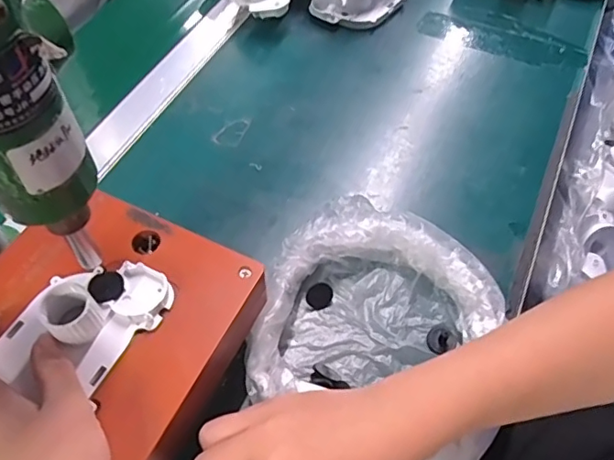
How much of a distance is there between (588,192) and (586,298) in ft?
1.127

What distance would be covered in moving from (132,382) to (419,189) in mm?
279

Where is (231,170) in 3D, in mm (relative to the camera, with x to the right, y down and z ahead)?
(-65, -51, 467)

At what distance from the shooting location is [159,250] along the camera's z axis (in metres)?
0.339

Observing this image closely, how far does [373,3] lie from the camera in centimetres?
58.5

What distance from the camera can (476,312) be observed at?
37.9cm

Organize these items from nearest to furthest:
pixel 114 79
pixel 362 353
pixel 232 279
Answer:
pixel 232 279 < pixel 362 353 < pixel 114 79

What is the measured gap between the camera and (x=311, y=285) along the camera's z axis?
40.4 cm

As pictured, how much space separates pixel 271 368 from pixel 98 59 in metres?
0.907

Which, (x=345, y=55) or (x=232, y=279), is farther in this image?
(x=345, y=55)

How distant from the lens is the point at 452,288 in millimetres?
394

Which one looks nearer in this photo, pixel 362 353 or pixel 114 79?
pixel 362 353

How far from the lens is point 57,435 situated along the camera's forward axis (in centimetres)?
24.8

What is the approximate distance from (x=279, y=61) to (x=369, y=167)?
15.7cm

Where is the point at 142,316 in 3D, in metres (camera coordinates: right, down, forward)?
(-0.094, 0.049, 0.309)

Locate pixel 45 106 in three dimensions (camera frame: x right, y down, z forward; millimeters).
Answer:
(-96, -45, 198)

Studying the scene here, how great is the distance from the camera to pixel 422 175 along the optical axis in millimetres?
470

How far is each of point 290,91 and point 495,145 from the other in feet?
0.639

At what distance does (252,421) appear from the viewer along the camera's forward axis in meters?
0.291

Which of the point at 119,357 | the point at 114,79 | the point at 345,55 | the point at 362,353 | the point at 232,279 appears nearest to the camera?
the point at 119,357

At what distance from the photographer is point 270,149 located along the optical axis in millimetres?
478

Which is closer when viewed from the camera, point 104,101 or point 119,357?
point 119,357

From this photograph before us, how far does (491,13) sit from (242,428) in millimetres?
517
